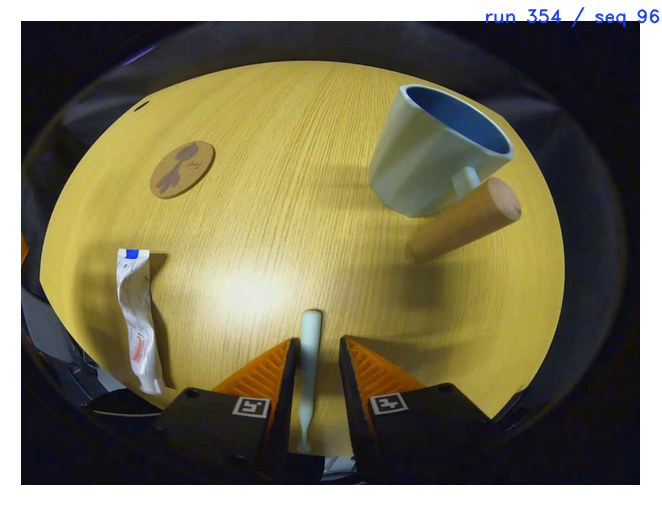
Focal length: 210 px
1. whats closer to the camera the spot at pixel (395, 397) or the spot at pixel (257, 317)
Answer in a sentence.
When the spot at pixel (395, 397) and the spot at pixel (257, 317) are compared by distance to the camera, the closer is the spot at pixel (395, 397).
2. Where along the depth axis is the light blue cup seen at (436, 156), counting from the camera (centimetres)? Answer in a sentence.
From the lens, the light blue cup seen at (436, 156) is about 8.9 centimeters away.
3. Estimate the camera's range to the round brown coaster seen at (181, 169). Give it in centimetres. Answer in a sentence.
The camera is separated from the round brown coaster seen at (181, 169) by 16.0 centimeters.
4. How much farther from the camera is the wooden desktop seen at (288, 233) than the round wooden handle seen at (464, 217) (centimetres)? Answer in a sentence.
The offset in depth of the wooden desktop seen at (288, 233) relative to the round wooden handle seen at (464, 217) is 7.4 centimeters.
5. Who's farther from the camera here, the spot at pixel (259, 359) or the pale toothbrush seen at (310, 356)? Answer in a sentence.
Of the spot at pixel (259, 359) and the pale toothbrush seen at (310, 356), the one farther from the camera is the pale toothbrush seen at (310, 356).
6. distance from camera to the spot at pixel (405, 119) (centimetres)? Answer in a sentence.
The spot at pixel (405, 119) appears at a camera distance of 8.5 centimeters.
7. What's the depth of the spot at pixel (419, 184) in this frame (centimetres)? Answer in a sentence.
From the viewpoint of this photo, the spot at pixel (419, 184) is 11.8 centimeters away.
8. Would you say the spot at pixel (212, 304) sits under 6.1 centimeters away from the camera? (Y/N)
N
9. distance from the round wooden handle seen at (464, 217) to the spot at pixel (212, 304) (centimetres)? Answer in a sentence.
In the real scene, the round wooden handle seen at (464, 217) and the spot at pixel (212, 304) are separated by 17.8 centimeters, point to point.
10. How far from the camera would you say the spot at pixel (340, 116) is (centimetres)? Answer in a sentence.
From where the picture was taken, the spot at pixel (340, 116) is about 19.3 centimeters away.
